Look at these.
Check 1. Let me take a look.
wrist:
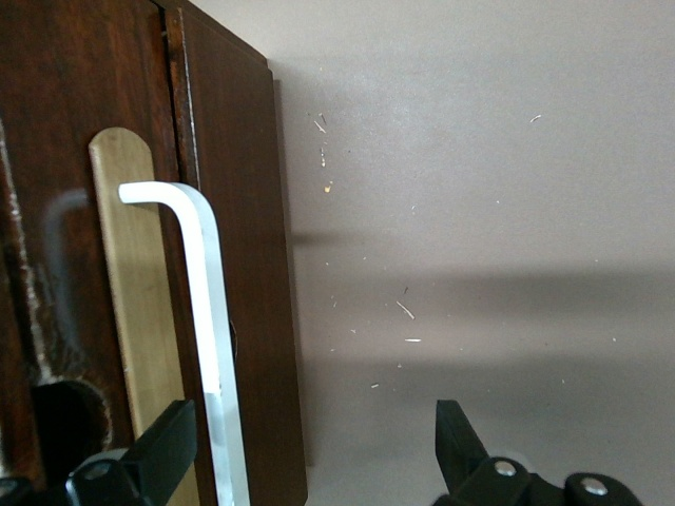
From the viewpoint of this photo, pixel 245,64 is 24.3 centimetres away.
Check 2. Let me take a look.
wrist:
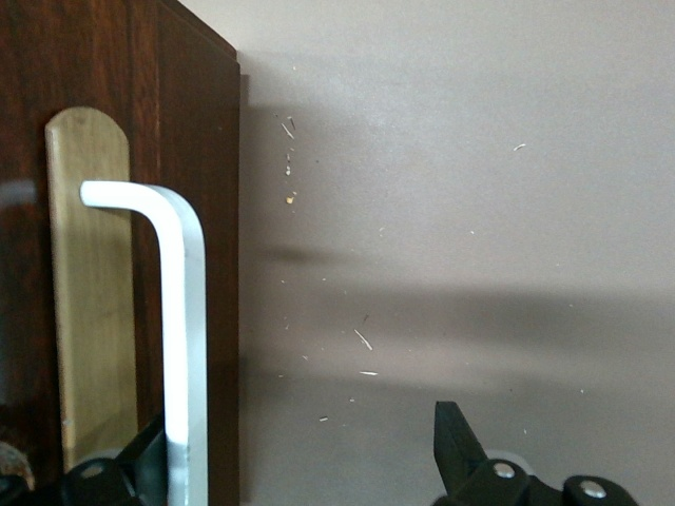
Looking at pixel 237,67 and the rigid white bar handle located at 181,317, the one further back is pixel 237,67.
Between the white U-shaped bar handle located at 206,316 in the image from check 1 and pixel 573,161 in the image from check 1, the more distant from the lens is pixel 573,161 in the image from check 1.
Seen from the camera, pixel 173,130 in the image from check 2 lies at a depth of 18.3 centimetres.
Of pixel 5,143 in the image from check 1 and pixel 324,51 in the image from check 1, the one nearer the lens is pixel 5,143 in the image from check 1.
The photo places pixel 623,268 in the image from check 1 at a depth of 25.4 centimetres.
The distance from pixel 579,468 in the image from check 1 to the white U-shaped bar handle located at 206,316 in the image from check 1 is 28.0 centimetres.
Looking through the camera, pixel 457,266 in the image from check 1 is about 28.0 centimetres away.
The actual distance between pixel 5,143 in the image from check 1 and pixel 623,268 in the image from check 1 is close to 30.8 centimetres.
